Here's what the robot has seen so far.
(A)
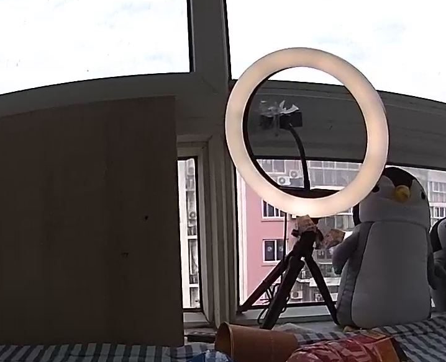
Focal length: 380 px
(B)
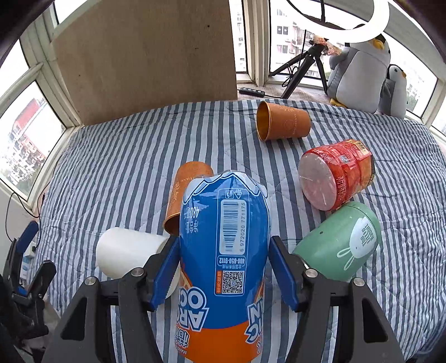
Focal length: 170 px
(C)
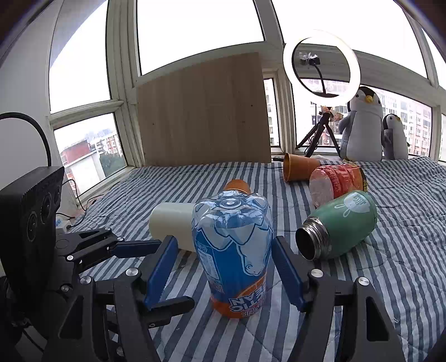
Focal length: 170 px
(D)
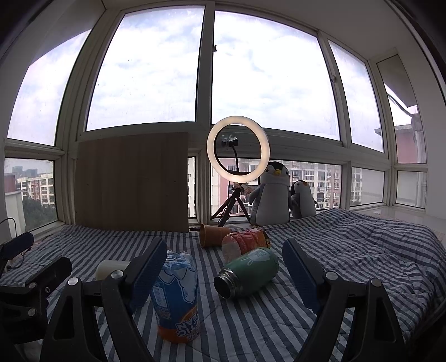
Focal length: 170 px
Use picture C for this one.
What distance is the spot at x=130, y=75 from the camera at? Approximately 60.6 cm.
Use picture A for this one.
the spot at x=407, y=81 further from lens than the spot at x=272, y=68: Yes.
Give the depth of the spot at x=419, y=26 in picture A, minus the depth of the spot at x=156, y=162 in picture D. 15.5 cm.
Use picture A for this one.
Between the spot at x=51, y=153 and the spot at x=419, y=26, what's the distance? Approximately 85.2 cm.
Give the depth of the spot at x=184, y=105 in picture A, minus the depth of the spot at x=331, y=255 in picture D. 27.0 cm.
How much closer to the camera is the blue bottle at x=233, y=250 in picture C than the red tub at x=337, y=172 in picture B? 5.1 cm.
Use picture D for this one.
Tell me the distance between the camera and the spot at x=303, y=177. Approximately 88.4 cm.
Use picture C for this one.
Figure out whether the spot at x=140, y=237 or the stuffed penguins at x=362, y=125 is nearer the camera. The spot at x=140, y=237.
